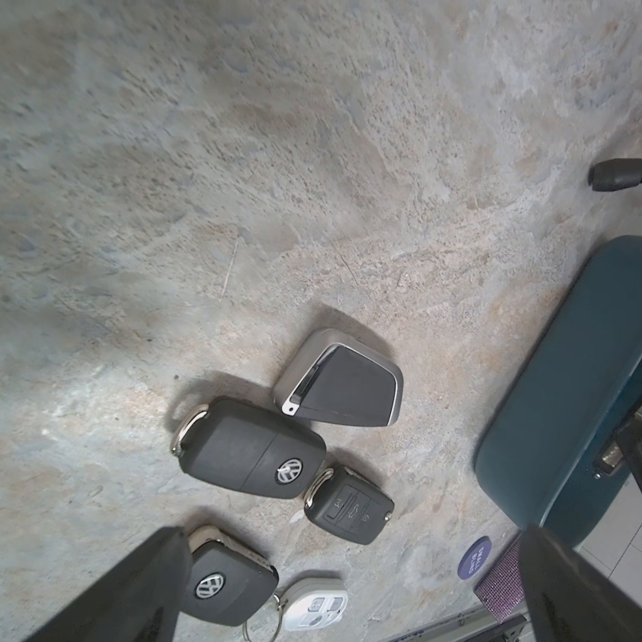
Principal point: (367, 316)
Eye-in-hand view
Query: How far and in which direction is the car key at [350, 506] from the gripper's fingertips? Give it as x, y, z in millimeters using camera axes x right, y up, z forward.
Result: (-3, -37, 101)
